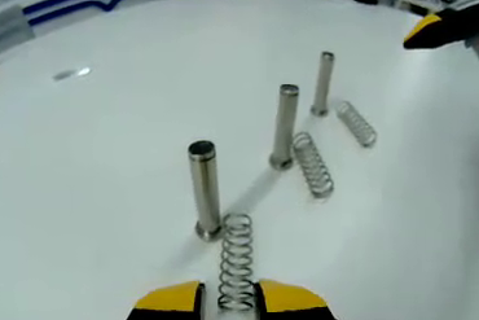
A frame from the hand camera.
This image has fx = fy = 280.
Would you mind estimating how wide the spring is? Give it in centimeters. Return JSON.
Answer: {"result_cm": 1.6}
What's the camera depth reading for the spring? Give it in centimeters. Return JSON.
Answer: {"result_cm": 13.7}
